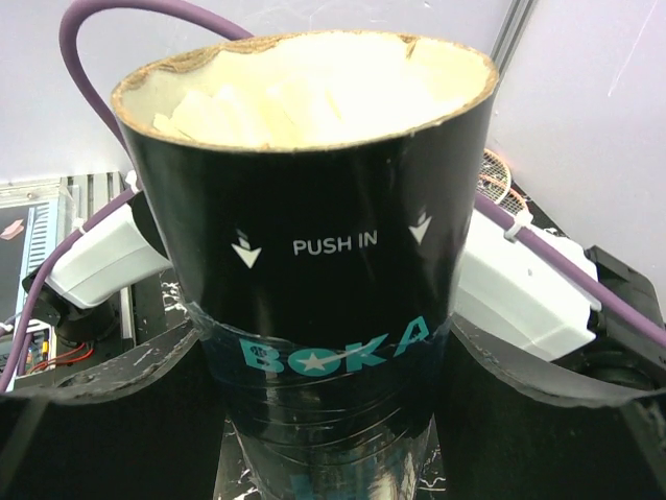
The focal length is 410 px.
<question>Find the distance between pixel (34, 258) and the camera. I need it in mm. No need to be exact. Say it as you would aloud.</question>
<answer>five hundred sixty-seven millimetres</answer>
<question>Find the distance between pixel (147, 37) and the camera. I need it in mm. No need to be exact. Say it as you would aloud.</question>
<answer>five hundred seventy-four millimetres</answer>
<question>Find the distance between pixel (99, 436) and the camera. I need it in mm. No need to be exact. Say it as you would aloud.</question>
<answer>fifty-eight millimetres</answer>
